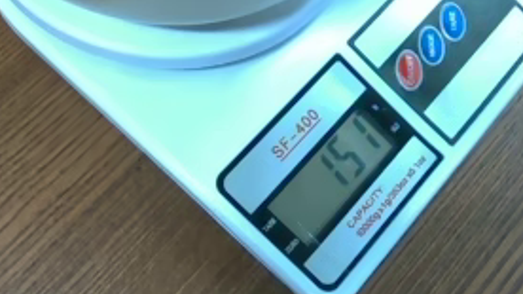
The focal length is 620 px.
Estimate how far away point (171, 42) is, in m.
0.207
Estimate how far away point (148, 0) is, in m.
0.159
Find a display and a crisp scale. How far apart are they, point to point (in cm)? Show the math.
Display: at (347, 160), depth ~ 22.2 cm
Crisp scale: at (309, 109), depth ~ 22.2 cm
Difference in the image plane ~ 2.3 cm
Depth difference = 22.2 - 22.2 = 0.0 cm
Total distance = sqrt(difference in the image plane**2 + depth difference**2) = sqrt(2.3**2 + 0.0**2) = 2.3 cm
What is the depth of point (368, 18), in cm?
23.5
